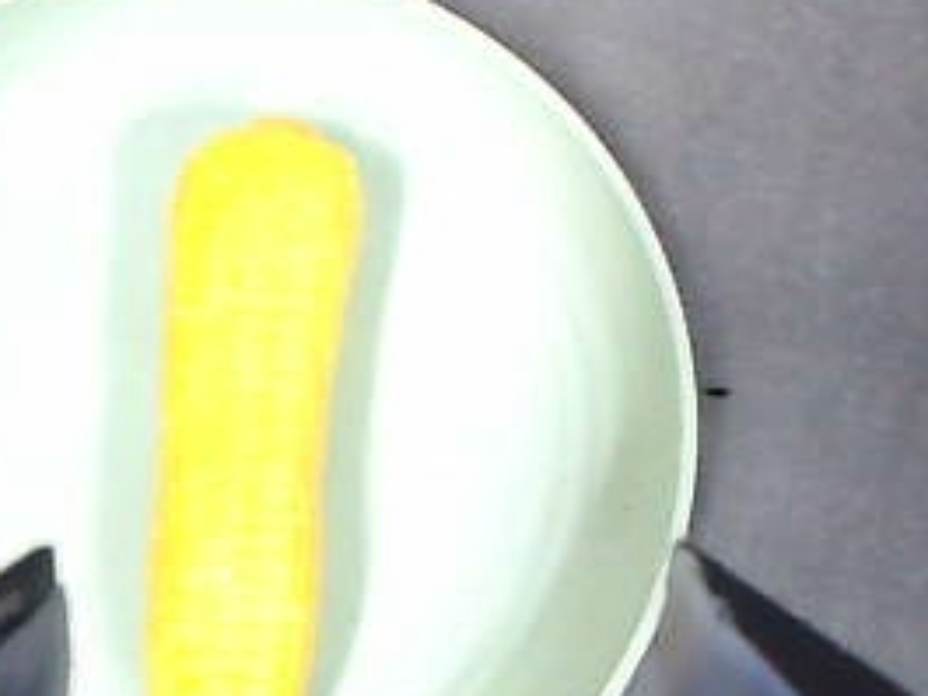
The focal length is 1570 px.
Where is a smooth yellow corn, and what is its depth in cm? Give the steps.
Position in the image: (267, 190)
Endpoints: (160, 450), (324, 468)
Span in the image = √((324 − 160)² + (468 − 450)²) = 165 px
True span ≈ 3.2 cm
Depth = focal length × true span ÷ span in the image = 1570 × 3.2 ÷ 165 = 30.4 cm
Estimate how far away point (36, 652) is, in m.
0.117
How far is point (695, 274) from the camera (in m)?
0.357
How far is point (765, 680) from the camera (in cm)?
10.6
